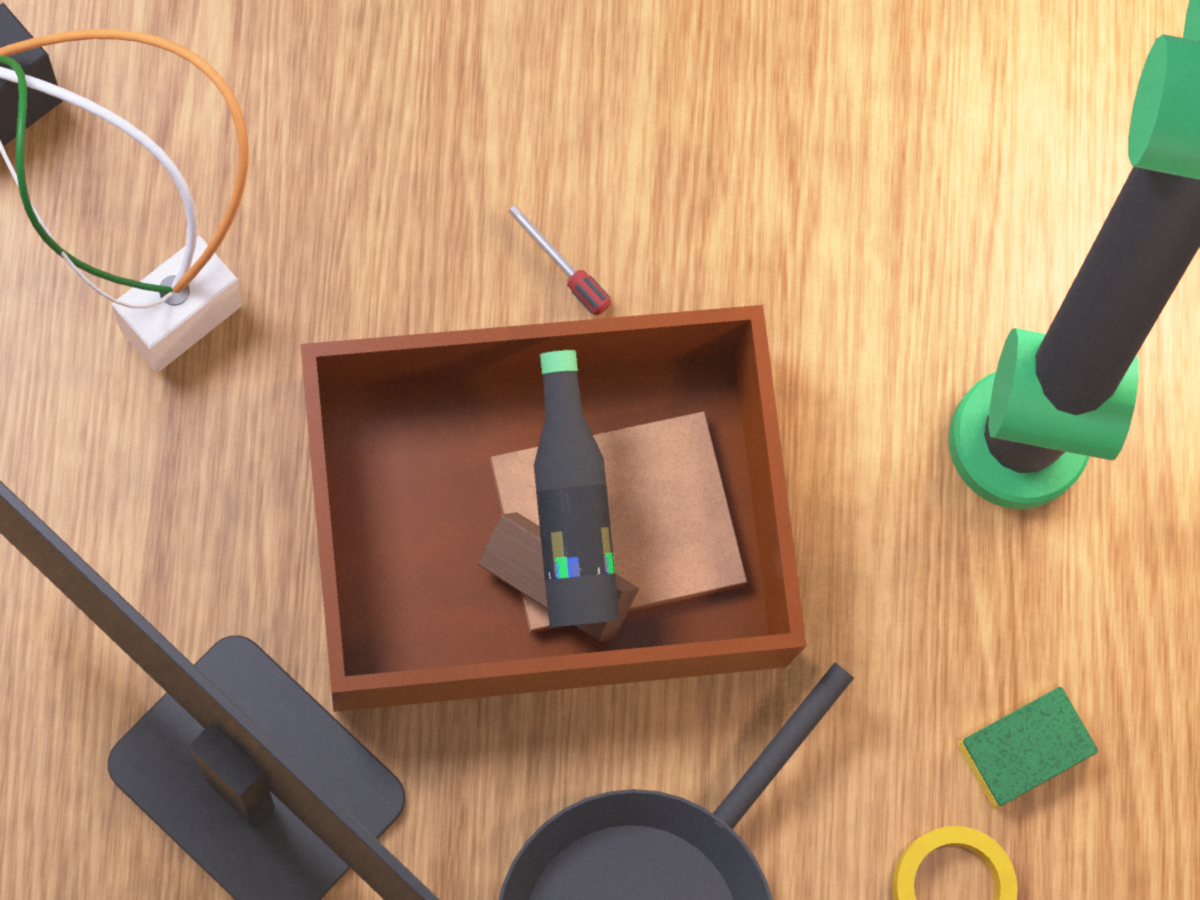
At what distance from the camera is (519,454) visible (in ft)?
8.104

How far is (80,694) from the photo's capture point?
2.417 meters

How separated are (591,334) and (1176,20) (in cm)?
67.3

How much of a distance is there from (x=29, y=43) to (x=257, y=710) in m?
0.602

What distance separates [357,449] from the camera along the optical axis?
248.1 cm

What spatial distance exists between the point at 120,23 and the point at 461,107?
32.1cm

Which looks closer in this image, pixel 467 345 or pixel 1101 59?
pixel 467 345

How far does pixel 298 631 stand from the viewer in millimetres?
2444

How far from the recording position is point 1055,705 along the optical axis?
245.3 cm

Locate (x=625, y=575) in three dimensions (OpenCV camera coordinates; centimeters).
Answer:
(2.2, 11.0, 245.3)

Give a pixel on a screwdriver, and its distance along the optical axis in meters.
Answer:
[576, 279], 2.514 meters

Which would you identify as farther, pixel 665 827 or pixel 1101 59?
pixel 1101 59

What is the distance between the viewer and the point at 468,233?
253.8 cm

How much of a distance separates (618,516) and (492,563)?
0.398 feet

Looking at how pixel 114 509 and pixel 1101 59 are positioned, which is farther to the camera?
pixel 1101 59

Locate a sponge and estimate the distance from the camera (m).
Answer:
[1027, 747], 2.443 m

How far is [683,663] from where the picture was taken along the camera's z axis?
7.790ft

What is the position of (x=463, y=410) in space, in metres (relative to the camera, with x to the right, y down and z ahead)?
(-0.122, -0.035, 2.497)

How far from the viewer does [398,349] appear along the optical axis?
238.4 centimetres
